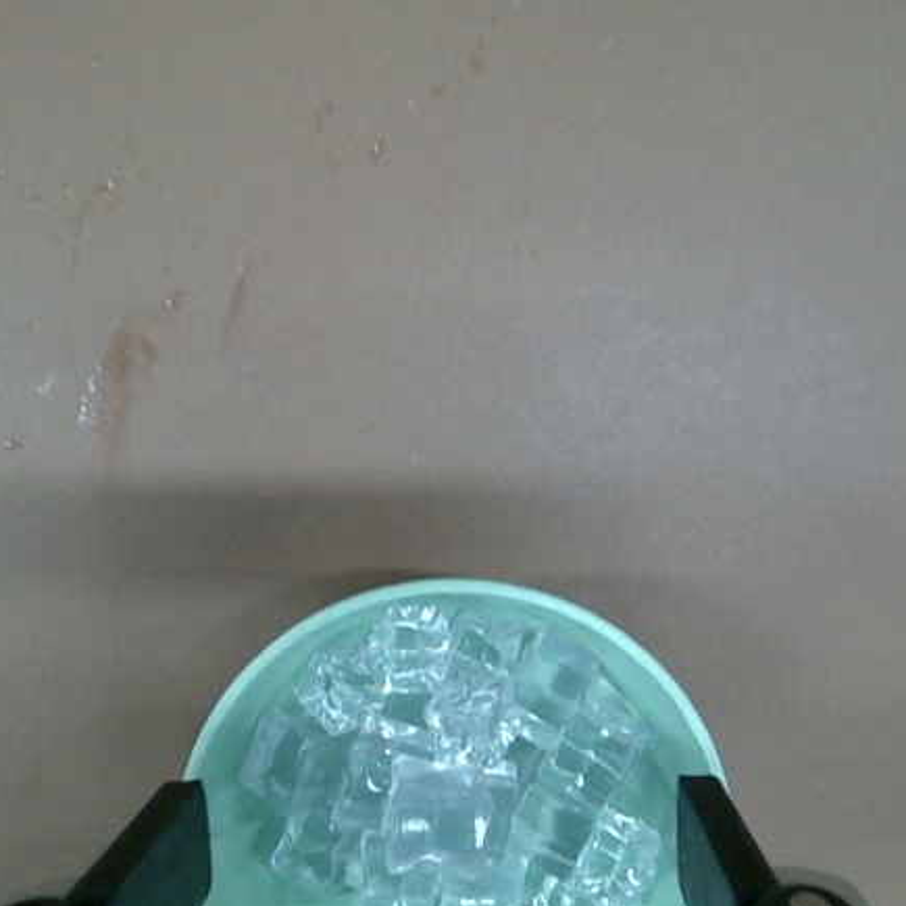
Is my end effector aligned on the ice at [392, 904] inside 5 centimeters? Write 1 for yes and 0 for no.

0

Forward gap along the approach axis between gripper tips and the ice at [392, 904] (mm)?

56 millimeters

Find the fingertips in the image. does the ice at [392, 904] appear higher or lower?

lower

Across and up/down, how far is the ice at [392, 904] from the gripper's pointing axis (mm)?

18 millimeters to the left and 60 millimeters down

